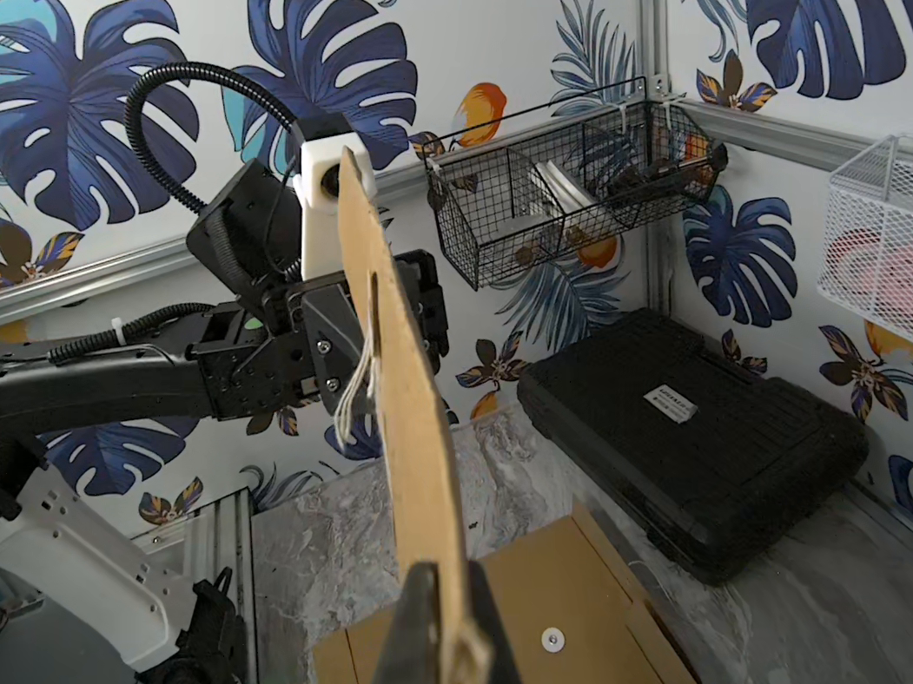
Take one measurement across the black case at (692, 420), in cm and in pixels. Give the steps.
Actual span ≈ 35.6 cm
Edge pixels: (600, 330), (796, 522)
Apparent span = √((796 − 600)² + (522 − 330)²) = 274 px
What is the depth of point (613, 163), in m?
0.874
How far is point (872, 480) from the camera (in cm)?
73.7
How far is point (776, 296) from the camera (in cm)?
80.0
